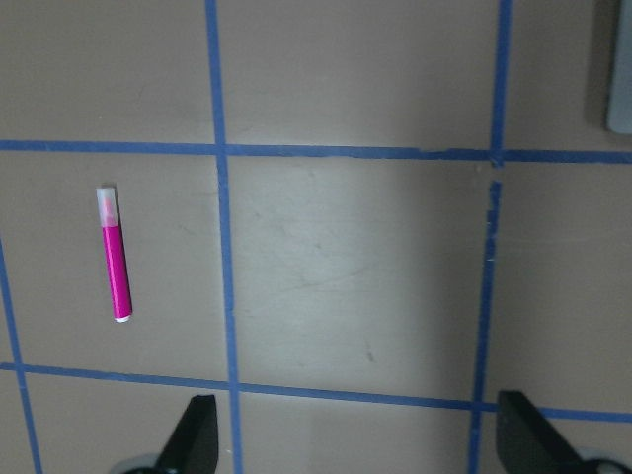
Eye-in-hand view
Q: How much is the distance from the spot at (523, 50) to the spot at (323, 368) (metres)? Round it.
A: Approx. 0.31m
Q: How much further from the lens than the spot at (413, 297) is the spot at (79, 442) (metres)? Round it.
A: Approx. 0.09m
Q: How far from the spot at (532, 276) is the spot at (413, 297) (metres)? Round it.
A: Approx. 0.10m
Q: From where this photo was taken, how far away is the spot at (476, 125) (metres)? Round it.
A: Approx. 0.36m
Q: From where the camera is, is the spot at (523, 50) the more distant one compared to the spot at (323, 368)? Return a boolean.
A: False
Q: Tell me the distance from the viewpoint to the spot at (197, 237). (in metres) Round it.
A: Approx. 0.41m
